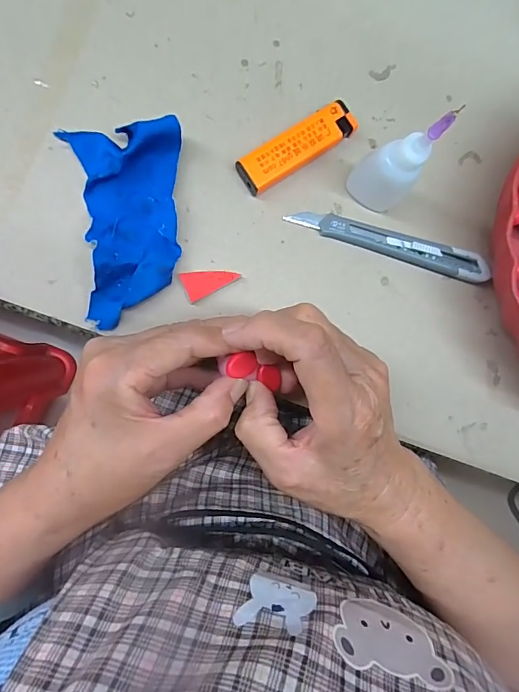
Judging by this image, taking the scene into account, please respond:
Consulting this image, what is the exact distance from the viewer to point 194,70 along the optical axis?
0.26m

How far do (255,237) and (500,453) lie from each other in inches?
8.89

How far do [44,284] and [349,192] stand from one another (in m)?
0.20

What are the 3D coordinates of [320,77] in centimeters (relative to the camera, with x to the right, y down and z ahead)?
(4.0, -17.6, 27.4)

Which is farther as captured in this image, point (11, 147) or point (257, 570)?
point (11, 147)

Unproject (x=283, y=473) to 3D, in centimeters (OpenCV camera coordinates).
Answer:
(1.2, 6.3, 20.6)

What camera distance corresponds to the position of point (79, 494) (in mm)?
197

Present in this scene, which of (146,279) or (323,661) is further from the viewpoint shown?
(146,279)

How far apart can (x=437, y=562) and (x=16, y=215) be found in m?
0.32

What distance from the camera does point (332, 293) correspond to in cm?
27.2

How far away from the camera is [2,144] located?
9.51 inches

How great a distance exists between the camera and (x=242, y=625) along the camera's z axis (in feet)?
0.58

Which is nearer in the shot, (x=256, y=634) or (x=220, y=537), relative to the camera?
(x=256, y=634)

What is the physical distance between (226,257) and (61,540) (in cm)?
18.0

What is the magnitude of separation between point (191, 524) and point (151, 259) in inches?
6.93

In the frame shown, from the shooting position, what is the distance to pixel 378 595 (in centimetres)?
21.8

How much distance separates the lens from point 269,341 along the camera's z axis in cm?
17.7

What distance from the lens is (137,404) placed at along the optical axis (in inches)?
7.64

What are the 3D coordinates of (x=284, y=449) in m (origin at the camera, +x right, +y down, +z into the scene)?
(0.012, 0.051, 0.205)

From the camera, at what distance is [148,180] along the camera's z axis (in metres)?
0.25

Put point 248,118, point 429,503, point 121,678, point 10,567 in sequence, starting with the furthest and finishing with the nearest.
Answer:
1. point 248,118
2. point 429,503
3. point 10,567
4. point 121,678

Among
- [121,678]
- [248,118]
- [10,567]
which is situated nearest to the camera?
[121,678]

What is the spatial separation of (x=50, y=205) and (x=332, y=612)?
262 mm
